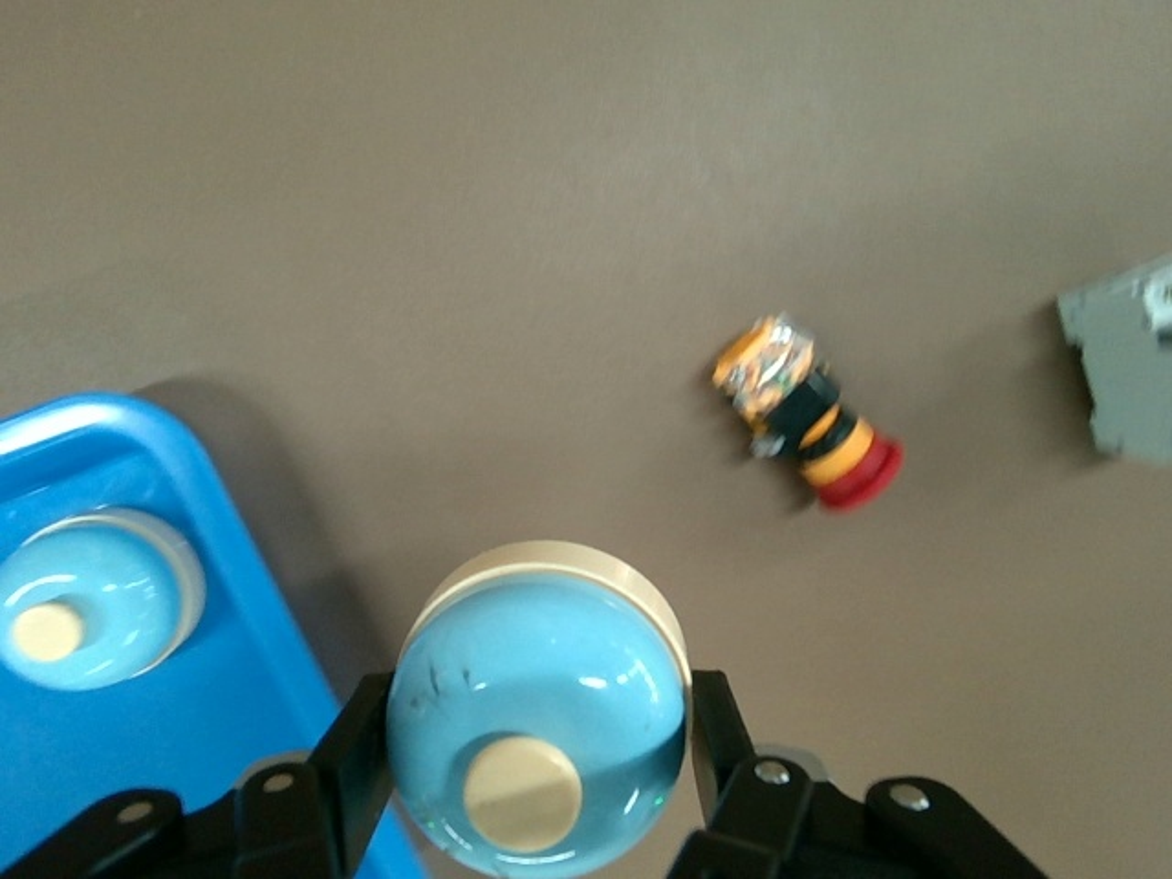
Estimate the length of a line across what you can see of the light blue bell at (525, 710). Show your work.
True size: about 5.7 cm
Endpoints: (387, 710), (687, 710)
Size in pixels = 687 - 387 = 300 px
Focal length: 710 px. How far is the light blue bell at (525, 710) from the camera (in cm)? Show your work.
Depth = focal length * true size / size in pixels = 710 * 5.7 / 300 = 13.5 cm
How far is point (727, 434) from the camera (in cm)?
29.3
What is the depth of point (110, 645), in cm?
23.6
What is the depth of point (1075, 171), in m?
0.297
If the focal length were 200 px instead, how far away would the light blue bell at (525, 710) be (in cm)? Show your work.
Depth = focal length * true size / size in pixels = 200 * 5.7 / 300 = 3.8 cm
